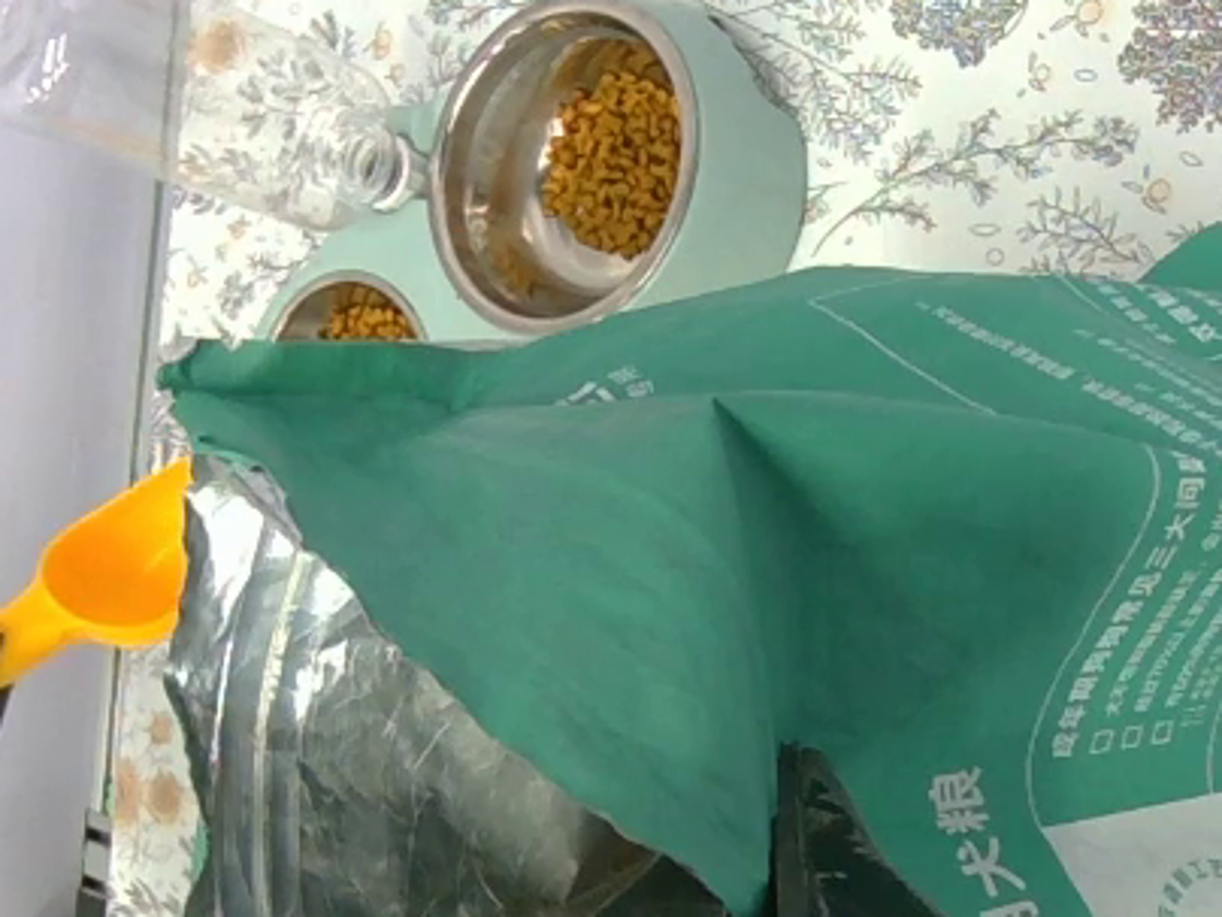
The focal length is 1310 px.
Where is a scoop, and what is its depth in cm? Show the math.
Position in the image: (104, 594)
Edges: (61, 534), (132, 646)
Apparent span = √((132 − 61)² + (646 − 534)²) = 133 px
Real span ≈ 5.5 cm
Distance from the camera = focal length × real span ÷ apparent span = 1310 × 5.5 ÷ 133 = 54.2 cm
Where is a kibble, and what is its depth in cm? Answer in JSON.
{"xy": [612, 158], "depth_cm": 54.4}
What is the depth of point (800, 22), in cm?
52.4
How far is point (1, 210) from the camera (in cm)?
72.6
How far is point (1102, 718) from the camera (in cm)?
15.9
